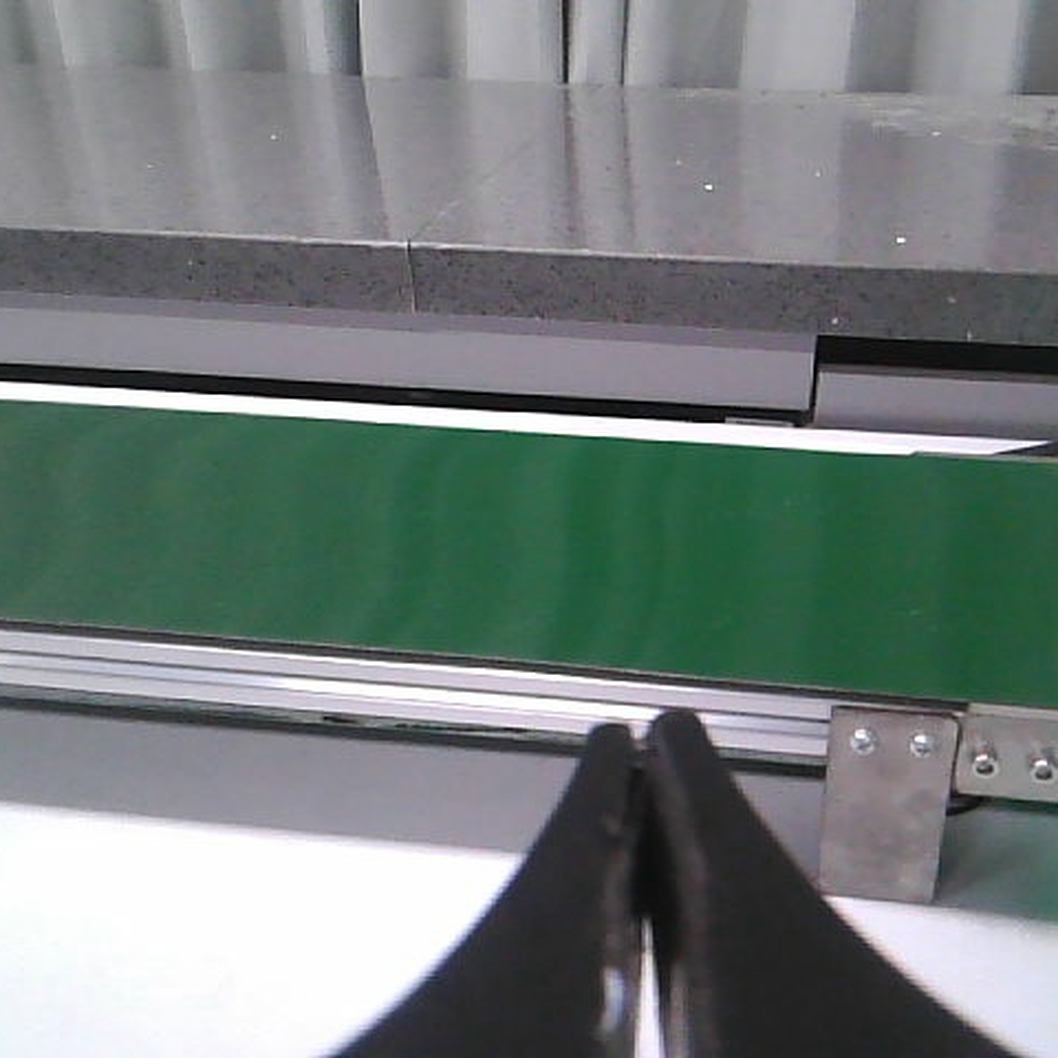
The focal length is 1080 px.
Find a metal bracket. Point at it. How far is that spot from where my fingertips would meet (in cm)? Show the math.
Where the fingertips would meet: at (662, 801), depth ≈ 11.7 cm
Metal bracket: at (889, 754), depth ≈ 29.8 cm
Forward = object depth - fingertip depth = 29.8 - 11.7 = 18.1 cm
Right of the fingertips ≈ 6.7 cm
Down from the fingertips ≈ 3.7 cm
Total distance = sqrt(forward^2 + right^2 + down^2) = sqrt(18.1^2 + 6.7^2 + 3.7^2) = 19.7 cm
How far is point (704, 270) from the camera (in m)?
0.57
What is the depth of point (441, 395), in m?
0.65
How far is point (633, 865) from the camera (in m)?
0.09
